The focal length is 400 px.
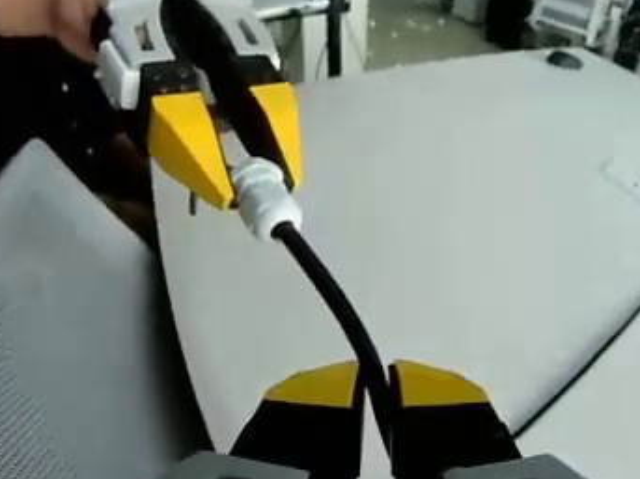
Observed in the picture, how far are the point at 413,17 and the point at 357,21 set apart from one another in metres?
2.198

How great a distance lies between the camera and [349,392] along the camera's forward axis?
91 mm

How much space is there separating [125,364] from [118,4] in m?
0.273

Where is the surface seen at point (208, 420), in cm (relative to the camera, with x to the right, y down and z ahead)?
(-8.7, 14.1, 27.4)

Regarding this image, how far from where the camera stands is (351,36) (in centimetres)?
193.0

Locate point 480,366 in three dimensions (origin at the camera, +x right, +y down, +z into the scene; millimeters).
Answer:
(127, 109, 295)

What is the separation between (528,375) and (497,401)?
3.8 cm

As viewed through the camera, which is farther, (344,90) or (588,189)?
(344,90)

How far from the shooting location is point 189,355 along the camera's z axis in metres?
0.316

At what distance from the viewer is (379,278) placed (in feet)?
1.214

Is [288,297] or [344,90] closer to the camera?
[288,297]

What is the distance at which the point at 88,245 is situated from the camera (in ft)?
1.118

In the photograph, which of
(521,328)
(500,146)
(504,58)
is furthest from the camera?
(504,58)

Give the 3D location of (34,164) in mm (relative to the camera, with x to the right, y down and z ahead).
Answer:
(-265, -54, 290)

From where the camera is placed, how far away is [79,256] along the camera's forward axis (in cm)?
32.1

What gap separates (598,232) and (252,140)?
42.4 centimetres

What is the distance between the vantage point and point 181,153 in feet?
0.454

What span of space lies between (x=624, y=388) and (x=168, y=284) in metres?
0.431

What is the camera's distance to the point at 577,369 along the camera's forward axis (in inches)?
10.83

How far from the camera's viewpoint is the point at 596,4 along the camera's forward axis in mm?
1687

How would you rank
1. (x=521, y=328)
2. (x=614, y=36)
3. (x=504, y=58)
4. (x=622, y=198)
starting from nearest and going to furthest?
(x=521, y=328)
(x=622, y=198)
(x=504, y=58)
(x=614, y=36)

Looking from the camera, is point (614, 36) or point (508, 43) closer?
point (614, 36)

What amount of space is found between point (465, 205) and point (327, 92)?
1.173ft
